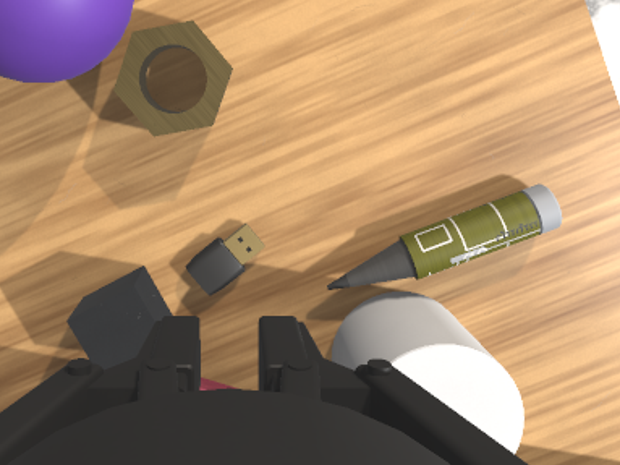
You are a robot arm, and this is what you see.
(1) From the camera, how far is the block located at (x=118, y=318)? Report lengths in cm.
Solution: 24.6 centimetres
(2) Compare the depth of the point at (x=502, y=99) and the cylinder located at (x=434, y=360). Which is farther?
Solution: The point at (x=502, y=99)
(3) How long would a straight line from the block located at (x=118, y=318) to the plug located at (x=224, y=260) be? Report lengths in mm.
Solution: 47 millimetres
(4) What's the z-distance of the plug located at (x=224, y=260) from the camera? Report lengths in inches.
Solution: 10.5 inches
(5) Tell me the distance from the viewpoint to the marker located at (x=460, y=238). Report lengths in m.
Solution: 0.266 metres
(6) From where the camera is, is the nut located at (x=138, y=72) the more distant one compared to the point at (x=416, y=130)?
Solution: No
